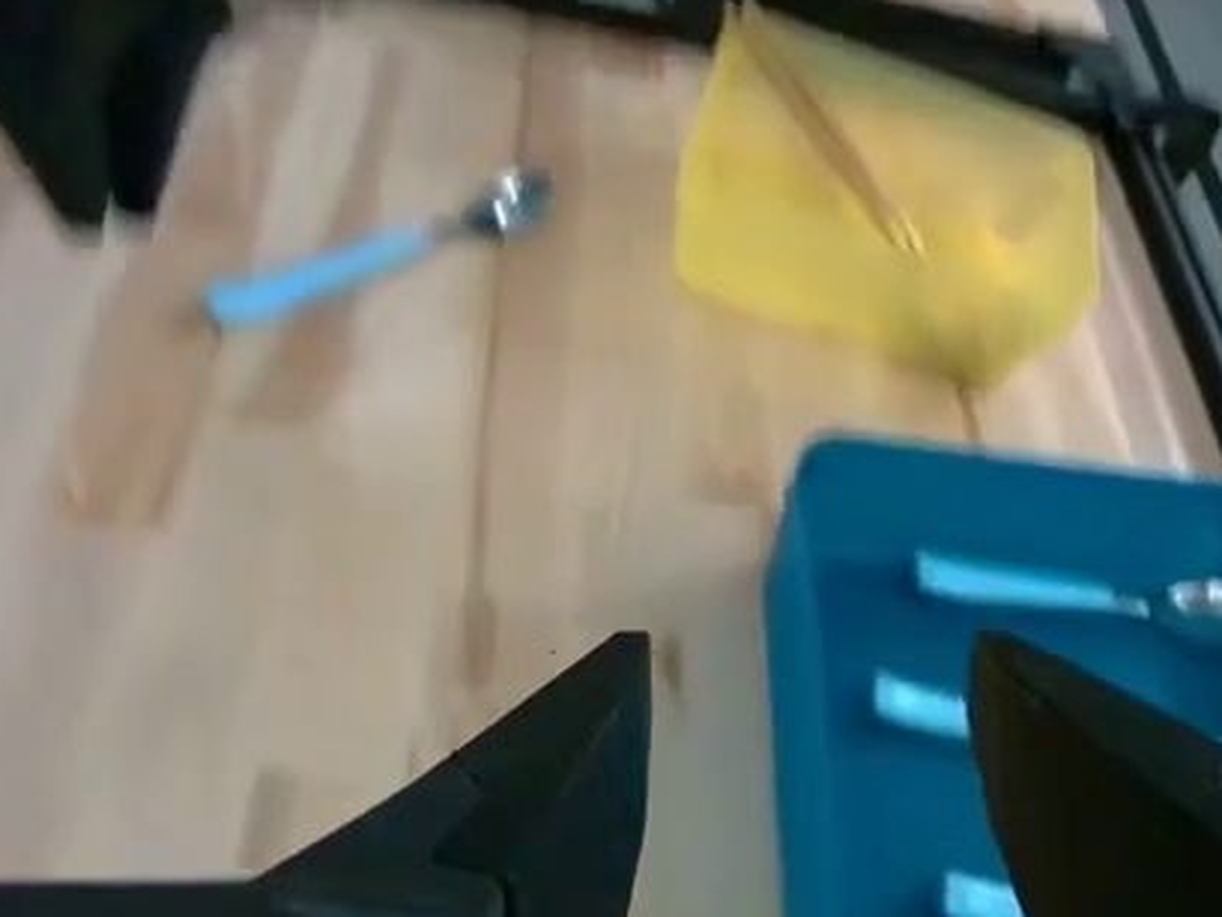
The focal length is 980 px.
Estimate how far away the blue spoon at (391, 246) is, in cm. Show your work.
Real size ≈ 15.7 cm
Edges: (207, 315), (551, 187)
Size in pixels = sqrt((551 - 207)^2 + (315 - 187)^2) = 367 px
Distance from the camera = focal length * real size / size in pixels = 980 * 15.7 / 367 = 41.9 cm
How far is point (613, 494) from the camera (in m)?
0.374
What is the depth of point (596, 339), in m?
0.413
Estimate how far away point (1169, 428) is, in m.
0.476
